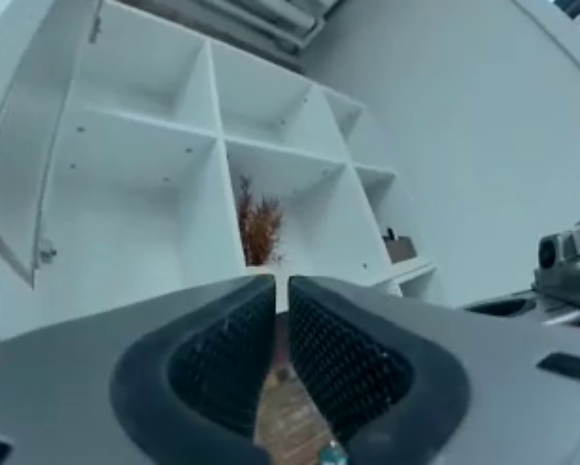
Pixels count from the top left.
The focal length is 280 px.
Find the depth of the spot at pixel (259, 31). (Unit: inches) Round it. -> about 52 inches
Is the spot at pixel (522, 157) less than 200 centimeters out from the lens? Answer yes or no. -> yes
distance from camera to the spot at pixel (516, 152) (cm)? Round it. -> about 79 centimeters
